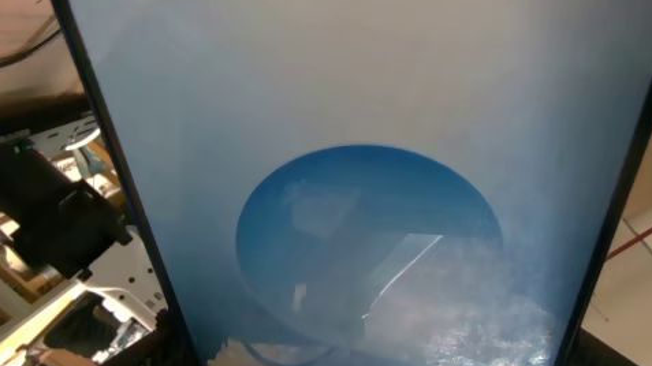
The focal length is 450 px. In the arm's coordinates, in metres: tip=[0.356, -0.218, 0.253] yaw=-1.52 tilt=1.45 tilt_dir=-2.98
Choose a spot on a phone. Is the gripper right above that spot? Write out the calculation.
Phone: pixel (376, 101)
Spot straight below the gripper: (370, 345)
Error right in the image: about 0.039 m
Error up in the image: about 0.014 m
Image right, in the arm's axes = (cos(yaw), sin(yaw)) = (cos(-1.52), sin(-1.52)) = (0.051, -0.999)
Image up, in the arm's axes = (-sin(yaw), cos(yaw)) = (0.999, 0.051)
Move = error right * image right + error up * image up = 0.039 * (0.051, -0.999) + 0.014 * (0.999, 0.051) = (0.016, -0.038) m
New position = tip + move = (0.356, -0.218) + (0.016, -0.038) = (0.372, -0.256) m
Length of the move = sqrt(0.016^2 + (-0.038)^2) = 0.041 m
Lined up (within 0.02 m)? 0.041 >= 0.02, so no
